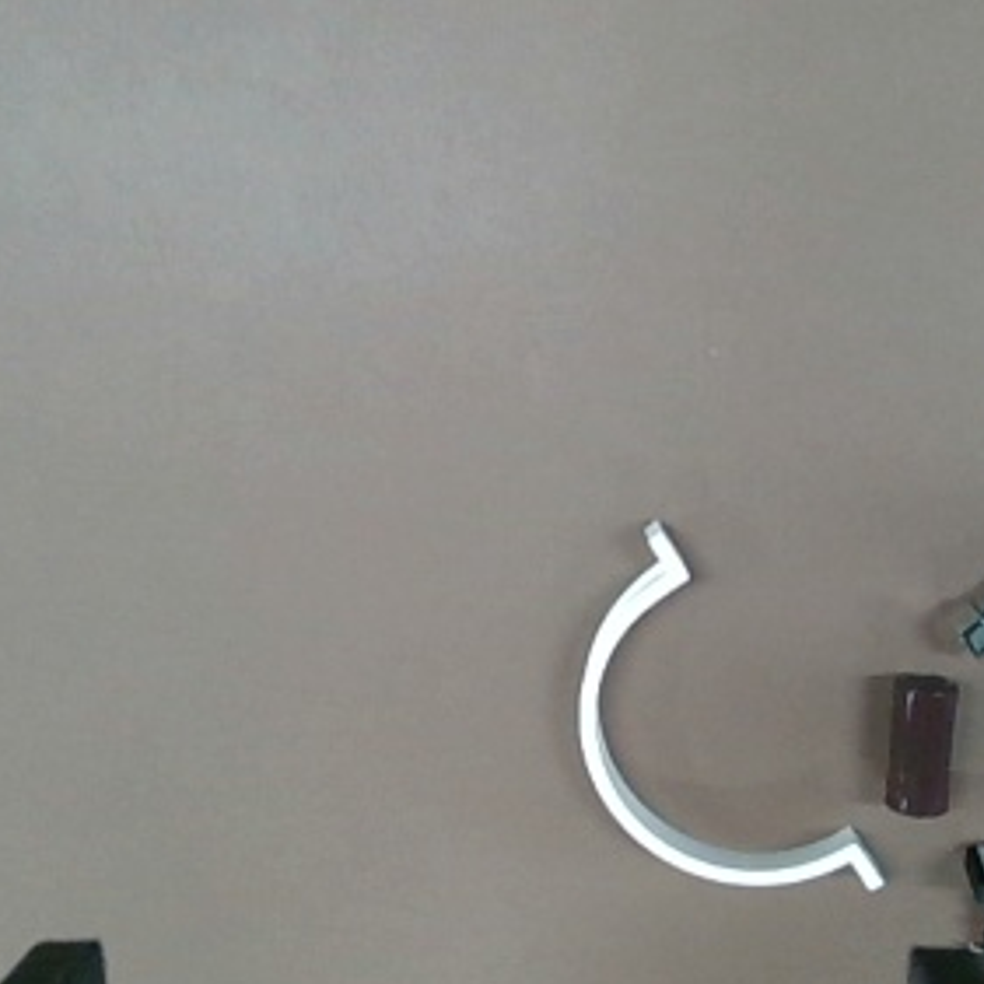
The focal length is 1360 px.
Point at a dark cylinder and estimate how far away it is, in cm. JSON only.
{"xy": [919, 768], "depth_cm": 62.2}
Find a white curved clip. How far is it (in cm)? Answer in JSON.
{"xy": [842, 849], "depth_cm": 63.2}
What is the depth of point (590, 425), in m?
0.63
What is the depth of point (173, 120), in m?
0.62
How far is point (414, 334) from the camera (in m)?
0.63
